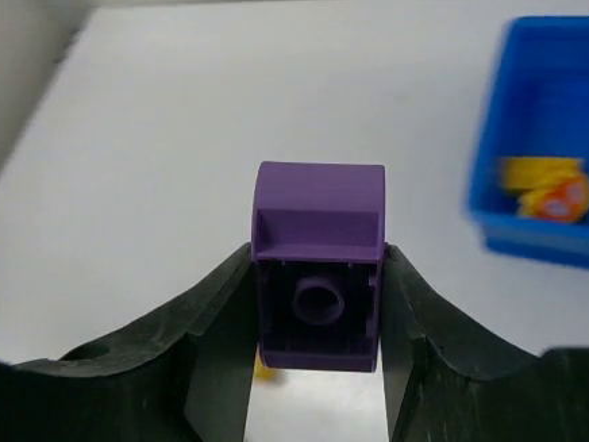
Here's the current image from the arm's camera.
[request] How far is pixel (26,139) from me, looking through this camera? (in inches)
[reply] 32.1
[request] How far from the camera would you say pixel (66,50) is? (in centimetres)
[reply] 92.9
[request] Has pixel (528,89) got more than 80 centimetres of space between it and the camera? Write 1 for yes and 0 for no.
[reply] 0
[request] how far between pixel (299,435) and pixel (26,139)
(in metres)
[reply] 0.613
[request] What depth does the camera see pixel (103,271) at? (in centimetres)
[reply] 64.5
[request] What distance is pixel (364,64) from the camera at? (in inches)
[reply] 23.7
